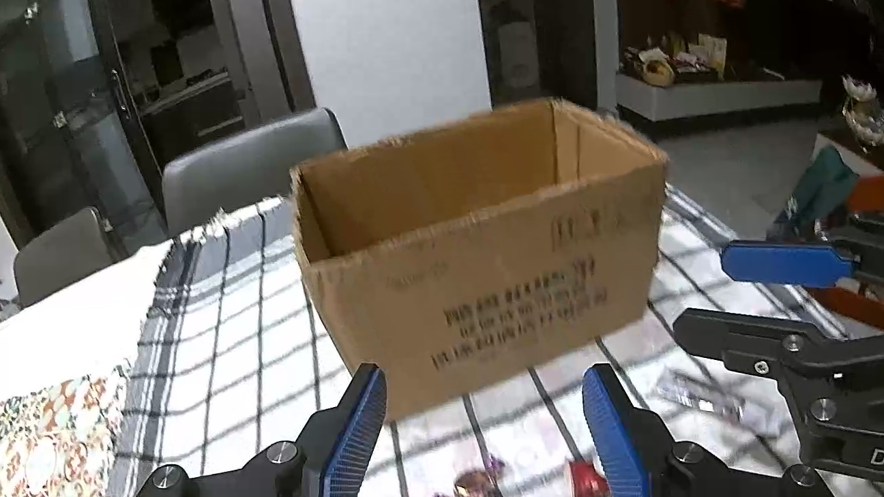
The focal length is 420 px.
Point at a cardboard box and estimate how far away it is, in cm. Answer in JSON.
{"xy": [468, 252], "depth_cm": 22.0}
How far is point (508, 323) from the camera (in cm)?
26.7
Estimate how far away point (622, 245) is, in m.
0.268
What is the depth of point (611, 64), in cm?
233.5
